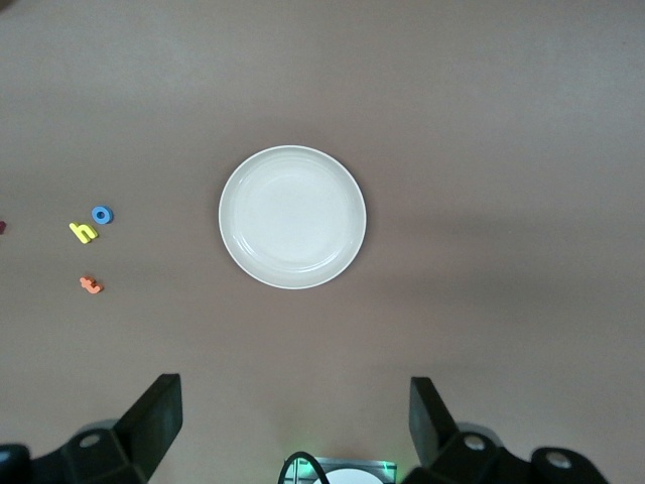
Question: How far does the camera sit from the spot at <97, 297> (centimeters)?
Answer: Around 59.2 centimeters.

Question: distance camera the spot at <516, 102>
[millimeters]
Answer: Around 502 millimeters.

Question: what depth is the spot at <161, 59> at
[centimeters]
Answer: Around 49.2 centimeters.

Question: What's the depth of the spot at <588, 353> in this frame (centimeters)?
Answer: Around 60.8 centimeters.

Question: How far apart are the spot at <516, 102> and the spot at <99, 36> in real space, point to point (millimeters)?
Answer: Around 538 millimeters.

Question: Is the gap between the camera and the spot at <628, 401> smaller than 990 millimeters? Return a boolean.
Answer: True

